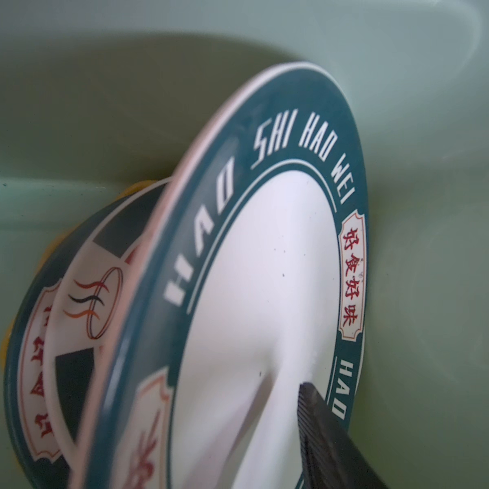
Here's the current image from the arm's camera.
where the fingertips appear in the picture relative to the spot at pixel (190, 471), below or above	above
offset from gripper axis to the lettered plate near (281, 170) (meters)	0.01 to the right and 0.07 up
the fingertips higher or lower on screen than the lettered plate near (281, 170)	lower
